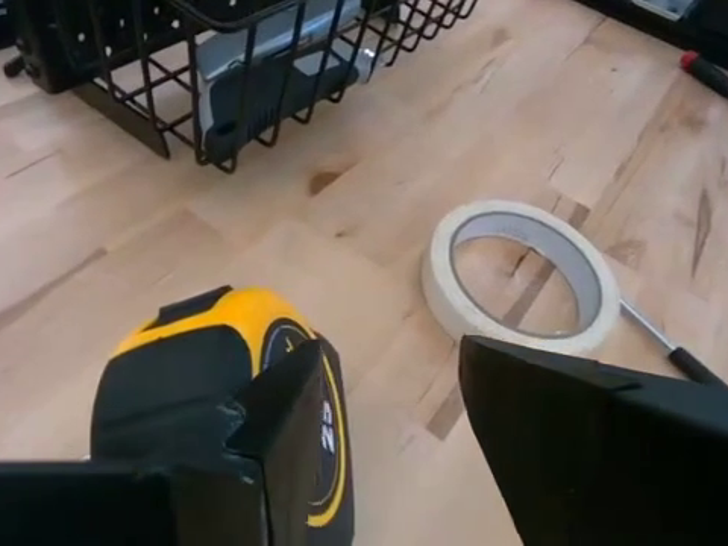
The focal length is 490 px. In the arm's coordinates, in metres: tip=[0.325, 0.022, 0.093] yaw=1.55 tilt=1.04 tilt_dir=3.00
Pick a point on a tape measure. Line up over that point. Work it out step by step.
Tape measure: pixel (225, 334)
Going straight down, the gripper lands at: (320, 492)
Error right in the image ≈ -0.038 m
Error up in the image ≈ 0.017 m
Image right, in the arm's axes = (cos(yaw), sin(yaw)) = (cos(1.55), sin(1.55)) = (0.021, 1.000)
Image up, in the arm's axes = (-sin(yaw), cos(yaw)) = (-1.000, 0.021)
Move = error right × image right + error up × image up = -0.038 × (0.021, 1.000) + 0.017 × (-1.000, 0.021) = (-0.018, -0.038) m
New position = tip + move = (0.325, 0.022) + (-0.018, -0.038) = (0.307, -0.016) m
Distance to move = √((-0.018)² + (-0.038)²) = 0.042 m
Lined up already (within 0.02 m)? 0.042 ≥ 0.02, so no
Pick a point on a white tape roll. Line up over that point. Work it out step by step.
White tape roll: pixel (487, 219)
Going straight down, the gripper lands at: (320, 492)
Error right in the image ≈ 0.086 m
Error up in the image ≈ 0.145 m
Image right, in the arm's axes = (cos(yaw), sin(yaw)) = (cos(1.55), sin(1.55)) = (0.021, 1.000)
Image up, in the arm's axes = (-sin(yaw), cos(yaw)) = (-1.000, 0.021)
Move = error right × image right + error up × image up = 0.086 × (0.021, 1.000) + 0.145 × (-1.000, 0.021) = (-0.143, 0.089) m
New position = tip + move = (0.325, 0.022) + (-0.143, 0.089) = (0.182, 0.111) m
Distance to move = √((-0.143)² + 0.089²) = 0.168 m
Lined up already (within 0.02 m)? 0.168 ≥ 0.02, so no
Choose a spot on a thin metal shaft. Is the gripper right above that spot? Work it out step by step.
Thin metal shaft: pixel (636, 316)
Going straight down, the gripper lands at: (320, 492)
Error right in the image ≈ 0.170 m
Error up in the image ≈ 0.100 m
Image right, in the arm's axes = (cos(yaw), sin(yaw)) = (cos(1.55), sin(1.55)) = (0.021, 1.000)
Image up, in the arm's axes = (-sin(yaw), cos(yaw)) = (-1.000, 0.021)
Move = error right × image right + error up × image up = 0.170 × (0.021, 1.000) + 0.100 × (-1.000, 0.021) = (-0.096, 0.172) m
New position = tip + move = (0.325, 0.022) + (-0.096, 0.172) = (0.229, 0.194) m
Distance to move = √((-0.096)² + 0.172²) = 0.197 m
Lined up (within 0.02 m)? 0.197 ≥ 0.02, so no
